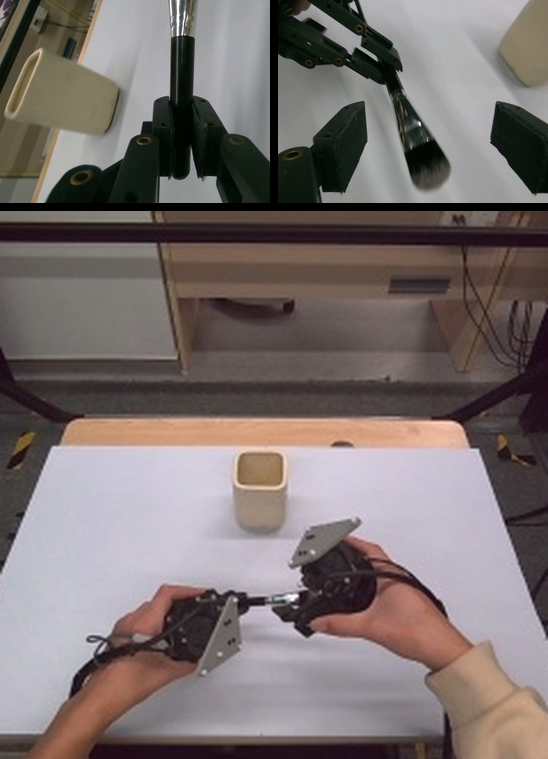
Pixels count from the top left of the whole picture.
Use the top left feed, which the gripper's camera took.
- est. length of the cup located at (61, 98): 130 millimetres.
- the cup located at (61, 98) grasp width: 76 millimetres.
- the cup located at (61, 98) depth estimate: 201 millimetres.
